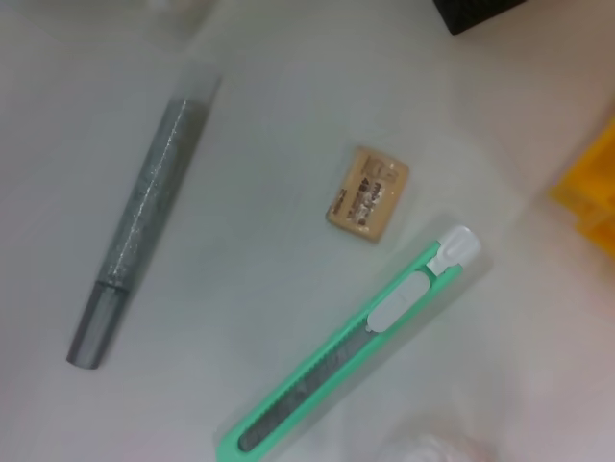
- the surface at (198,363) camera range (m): 0.229
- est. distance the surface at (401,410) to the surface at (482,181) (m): 0.095
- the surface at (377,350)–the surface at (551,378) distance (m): 0.065
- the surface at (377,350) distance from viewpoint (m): 0.223
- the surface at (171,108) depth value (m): 0.246
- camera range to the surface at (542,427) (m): 0.216
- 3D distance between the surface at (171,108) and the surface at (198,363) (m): 0.106
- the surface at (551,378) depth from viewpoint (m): 0.218
